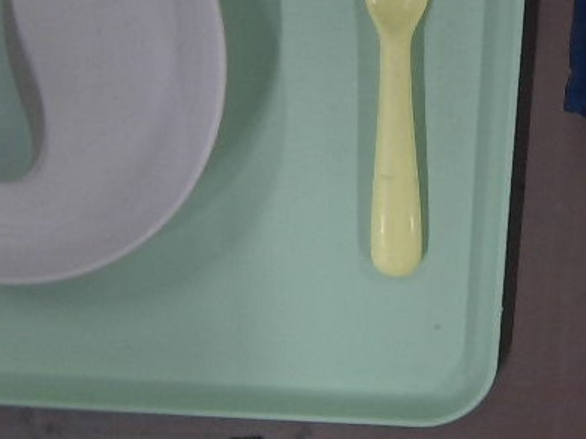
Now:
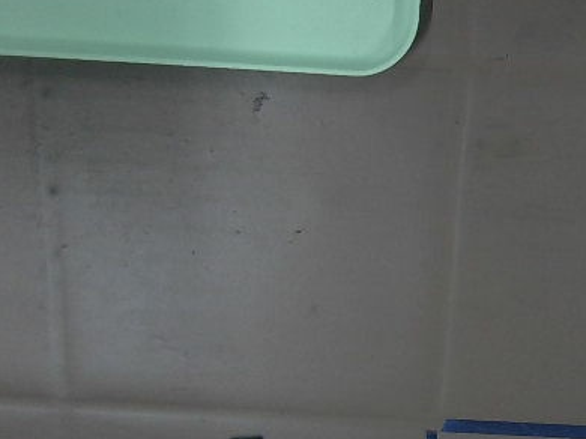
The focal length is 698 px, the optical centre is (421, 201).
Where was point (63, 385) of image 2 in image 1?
out of view
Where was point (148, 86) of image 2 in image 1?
[168, 423]
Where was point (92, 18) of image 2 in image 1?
[98, 353]
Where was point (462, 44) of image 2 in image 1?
[548, 377]
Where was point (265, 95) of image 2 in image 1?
[307, 432]
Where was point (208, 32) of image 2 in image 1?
[237, 367]
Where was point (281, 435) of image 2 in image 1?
out of view
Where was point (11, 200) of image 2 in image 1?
out of view
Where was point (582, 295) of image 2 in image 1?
out of view
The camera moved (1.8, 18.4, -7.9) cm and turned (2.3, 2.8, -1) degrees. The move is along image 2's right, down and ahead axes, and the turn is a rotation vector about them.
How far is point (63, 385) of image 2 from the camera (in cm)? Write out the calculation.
Match in image 1: out of view, so can't triangulate
Depth by eye ≈ 45.1 cm
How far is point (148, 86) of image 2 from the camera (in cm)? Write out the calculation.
Match in image 1: (168, 423)
Lens distortion: small
With the camera's turn undone = (168, 423) rotated by (-2.3, -2.8, 1) degrees = (121, 454)
Parallax in y = 454 - 86 = 368 px
Pixels from centre = 454 - 201 = 253 px
Depth = (focal length × move down - pixels from centre × move ahead) / parallax = (698 × 18.4 - 253 × (-7.9)) / 368 = (12843.2 - (-1998.7)) / 368 = 14841.9 / 368 = 40.3 cm
